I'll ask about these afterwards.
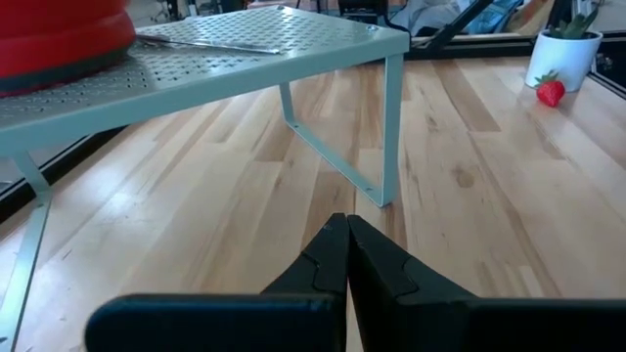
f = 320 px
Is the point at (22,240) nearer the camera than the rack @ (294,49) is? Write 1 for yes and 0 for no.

0

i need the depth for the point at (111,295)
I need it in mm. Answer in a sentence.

The depth is 243mm.

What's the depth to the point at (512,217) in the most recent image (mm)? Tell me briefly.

Close to 275mm.

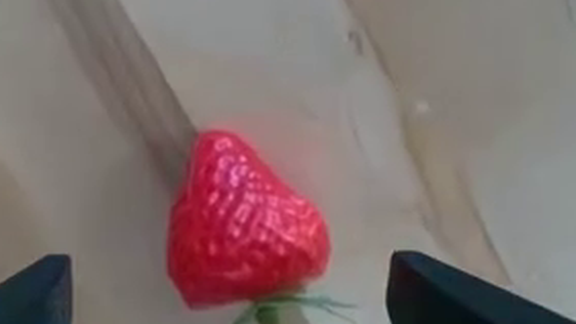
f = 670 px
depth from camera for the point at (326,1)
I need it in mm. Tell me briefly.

Depth: 127mm.

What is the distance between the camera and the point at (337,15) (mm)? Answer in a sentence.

It's about 128mm away.

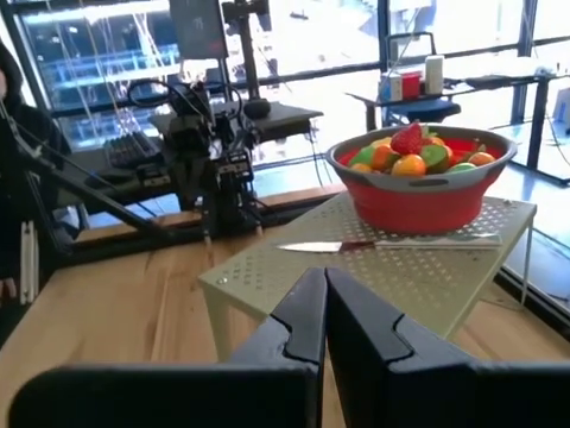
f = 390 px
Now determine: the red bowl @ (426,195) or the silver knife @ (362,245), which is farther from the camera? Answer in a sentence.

The silver knife sits farther back.

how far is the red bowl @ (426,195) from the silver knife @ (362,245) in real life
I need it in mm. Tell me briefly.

Best guess: 87mm.

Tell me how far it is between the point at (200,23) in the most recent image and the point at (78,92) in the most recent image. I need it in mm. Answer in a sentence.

The distance is about 2842mm.

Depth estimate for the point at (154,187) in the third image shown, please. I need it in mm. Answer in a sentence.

It's roughly 631mm from the lens.

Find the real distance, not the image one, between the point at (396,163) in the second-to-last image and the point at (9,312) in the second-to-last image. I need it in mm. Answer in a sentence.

My estimate is 85mm.

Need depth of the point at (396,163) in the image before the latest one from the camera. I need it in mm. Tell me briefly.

Estimated at 138mm.

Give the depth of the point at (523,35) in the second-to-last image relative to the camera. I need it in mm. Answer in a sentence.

It's roughly 128mm from the lens.

